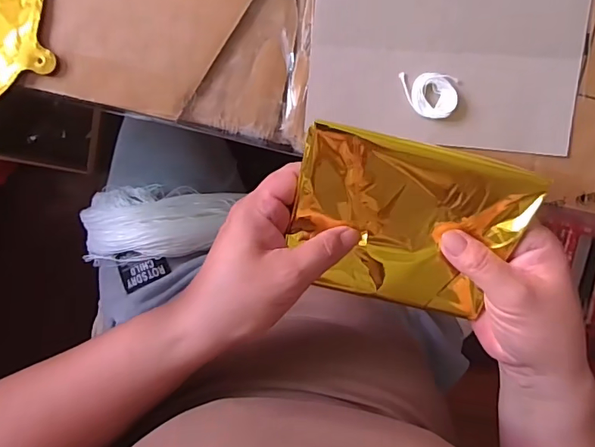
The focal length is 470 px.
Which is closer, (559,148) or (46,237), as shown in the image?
(559,148)

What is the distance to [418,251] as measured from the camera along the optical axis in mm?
309

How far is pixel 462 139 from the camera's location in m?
0.34

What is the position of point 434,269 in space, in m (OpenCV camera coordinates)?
(0.091, 0.030, 0.314)

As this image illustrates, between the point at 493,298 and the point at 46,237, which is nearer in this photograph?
the point at 493,298

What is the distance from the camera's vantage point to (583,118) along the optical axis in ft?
1.13

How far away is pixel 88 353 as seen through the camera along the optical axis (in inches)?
11.74

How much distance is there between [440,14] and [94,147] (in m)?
0.60

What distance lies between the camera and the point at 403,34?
0.33 m

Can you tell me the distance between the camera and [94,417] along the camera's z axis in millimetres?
292

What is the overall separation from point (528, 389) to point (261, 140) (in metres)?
0.25

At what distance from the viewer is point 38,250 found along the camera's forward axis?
1340mm

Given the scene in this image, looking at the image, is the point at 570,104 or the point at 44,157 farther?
the point at 44,157

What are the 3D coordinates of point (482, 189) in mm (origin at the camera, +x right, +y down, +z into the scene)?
(114, -21, 291)

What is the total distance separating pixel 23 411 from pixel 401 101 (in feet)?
1.02

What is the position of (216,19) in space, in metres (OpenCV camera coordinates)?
(-0.054, -0.136, 0.314)

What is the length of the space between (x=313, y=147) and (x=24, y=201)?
1.23m

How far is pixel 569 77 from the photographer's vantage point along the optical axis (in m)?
0.34

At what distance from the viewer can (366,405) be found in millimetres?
333

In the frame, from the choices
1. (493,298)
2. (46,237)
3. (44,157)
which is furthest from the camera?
(46,237)

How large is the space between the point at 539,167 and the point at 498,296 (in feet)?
0.39

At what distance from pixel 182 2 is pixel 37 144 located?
694 mm

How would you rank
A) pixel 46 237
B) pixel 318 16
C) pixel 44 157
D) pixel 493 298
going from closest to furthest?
pixel 493 298 → pixel 318 16 → pixel 44 157 → pixel 46 237
